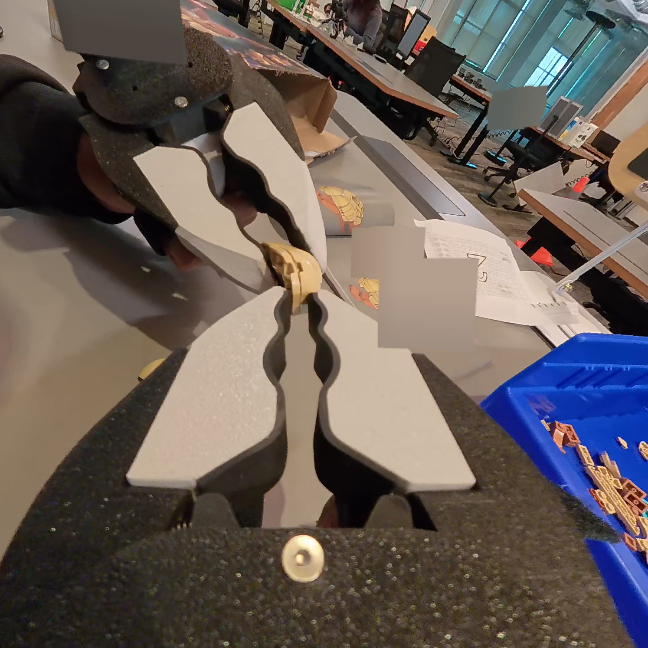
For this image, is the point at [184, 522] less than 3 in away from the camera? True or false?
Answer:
true
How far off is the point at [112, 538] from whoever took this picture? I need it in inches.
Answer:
Roughly 2.1 in.
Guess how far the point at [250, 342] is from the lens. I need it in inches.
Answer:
3.8 in, roughly.
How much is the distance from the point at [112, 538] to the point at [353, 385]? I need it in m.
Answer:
Roughly 0.054 m.
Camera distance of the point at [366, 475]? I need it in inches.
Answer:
It's 2.7 in away.
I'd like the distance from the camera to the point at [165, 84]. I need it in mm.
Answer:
Its depth is about 161 mm.
